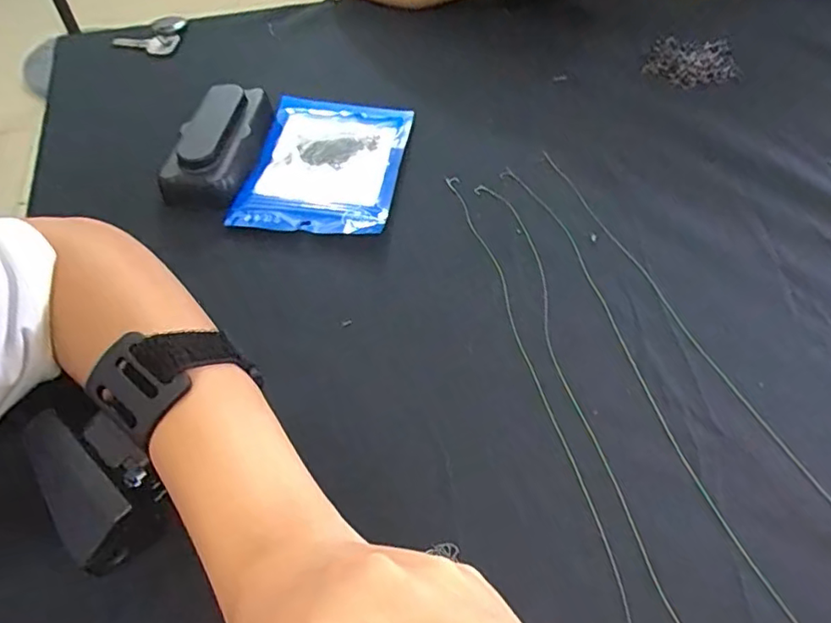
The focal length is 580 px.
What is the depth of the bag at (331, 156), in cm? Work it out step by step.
Edge pixels: (225, 226), (414, 113)
True size ≈ 15.1 cm
Apparent size = sqrt((414 - 225)^2 + (226 - 113)^2) = 220 px
Distance from the camera = focal length * true size / apparent size = 580 * 15.1 / 220 = 39.8 cm
